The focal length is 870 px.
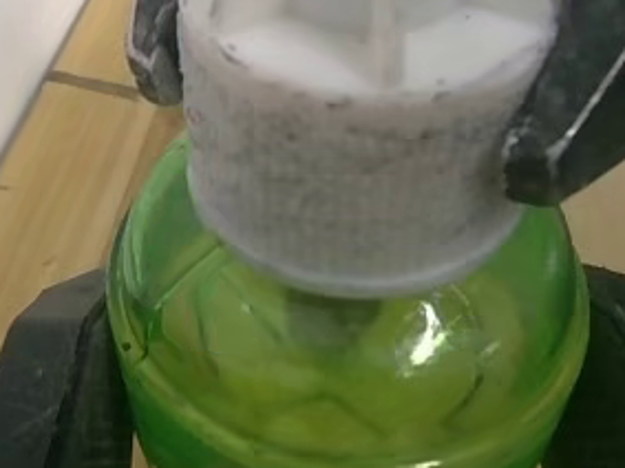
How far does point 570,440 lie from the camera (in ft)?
0.263

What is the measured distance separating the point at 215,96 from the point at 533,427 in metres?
0.037

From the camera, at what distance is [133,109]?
0.379m

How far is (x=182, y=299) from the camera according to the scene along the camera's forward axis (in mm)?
69

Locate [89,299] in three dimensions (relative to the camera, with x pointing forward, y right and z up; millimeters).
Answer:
(79, -20, -6)

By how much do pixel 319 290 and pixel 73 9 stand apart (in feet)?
1.342

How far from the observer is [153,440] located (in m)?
0.077

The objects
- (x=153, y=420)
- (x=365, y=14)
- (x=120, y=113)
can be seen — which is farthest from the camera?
(x=120, y=113)

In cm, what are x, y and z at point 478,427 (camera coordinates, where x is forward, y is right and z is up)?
(6.8, 1.2, -1.5)

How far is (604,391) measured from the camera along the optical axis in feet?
0.247

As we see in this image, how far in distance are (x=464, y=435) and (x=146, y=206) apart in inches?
1.27

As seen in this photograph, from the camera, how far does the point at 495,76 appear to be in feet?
0.174

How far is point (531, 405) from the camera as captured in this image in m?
0.071

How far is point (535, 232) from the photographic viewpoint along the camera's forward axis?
70 millimetres

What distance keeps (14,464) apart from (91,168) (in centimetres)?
29.8

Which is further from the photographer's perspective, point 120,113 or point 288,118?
point 120,113

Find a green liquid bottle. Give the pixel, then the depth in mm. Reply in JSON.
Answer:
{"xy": [343, 444], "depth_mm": 66}
